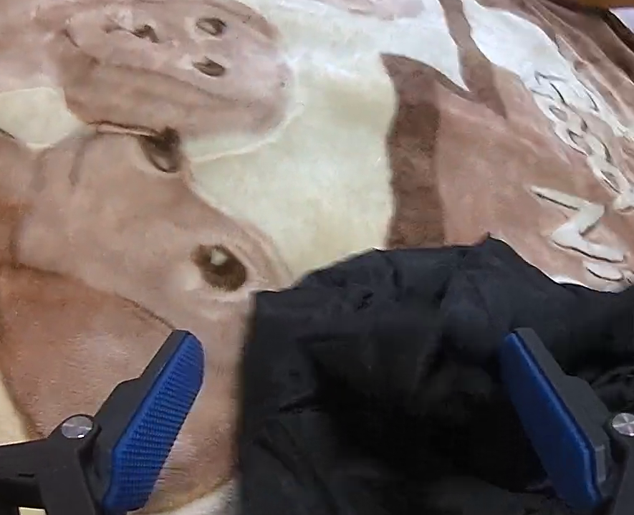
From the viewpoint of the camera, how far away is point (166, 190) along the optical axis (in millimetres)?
307

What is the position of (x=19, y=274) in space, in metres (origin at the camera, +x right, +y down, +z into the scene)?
(-0.193, 0.016, 0.237)

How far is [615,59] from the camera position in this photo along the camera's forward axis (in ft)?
2.763

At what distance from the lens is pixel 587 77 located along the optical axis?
0.732 metres

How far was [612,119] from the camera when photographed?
66.6 cm

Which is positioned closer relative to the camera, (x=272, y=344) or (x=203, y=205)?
(x=272, y=344)

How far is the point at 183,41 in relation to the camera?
1.249 feet

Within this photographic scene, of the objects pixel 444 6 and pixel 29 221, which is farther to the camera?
pixel 444 6

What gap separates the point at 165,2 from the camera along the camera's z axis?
0.405 m

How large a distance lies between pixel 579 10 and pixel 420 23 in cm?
76.7

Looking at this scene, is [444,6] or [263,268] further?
[444,6]

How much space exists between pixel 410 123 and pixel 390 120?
0.025 meters

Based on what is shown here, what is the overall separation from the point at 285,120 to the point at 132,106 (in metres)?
0.136

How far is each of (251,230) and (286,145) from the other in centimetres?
9.1

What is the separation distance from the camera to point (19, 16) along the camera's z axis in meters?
0.320

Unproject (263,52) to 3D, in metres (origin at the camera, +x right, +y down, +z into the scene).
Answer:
(-0.059, -0.209, 0.415)

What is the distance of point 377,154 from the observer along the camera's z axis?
400mm
